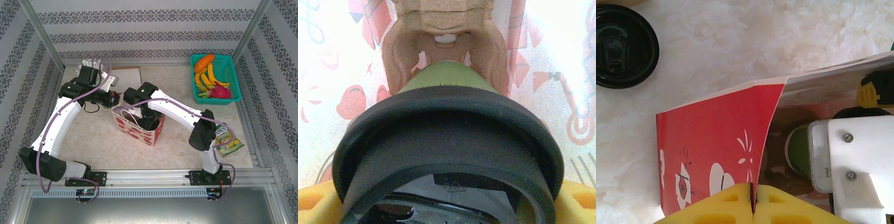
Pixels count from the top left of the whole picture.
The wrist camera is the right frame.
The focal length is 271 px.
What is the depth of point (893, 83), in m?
0.188
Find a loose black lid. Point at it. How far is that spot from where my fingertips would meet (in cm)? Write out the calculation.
Where the fingertips would meet: pixel (754, 199), depth ≈ 9.4 cm
Loose black lid: pixel (614, 46), depth ≈ 30.3 cm
Forward = object depth − fingertip depth = 30.3 − 9.4 = 20.9 cm
Right of the fingertips ≈ -15.7 cm
Down from the fingertips ≈ -9.5 cm
Distance = √(forward² + right² + down²) = √(20.9² + (-15.7)² + (-9.5)²) = 27.8 cm
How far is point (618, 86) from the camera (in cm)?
29.5
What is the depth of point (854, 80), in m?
0.215
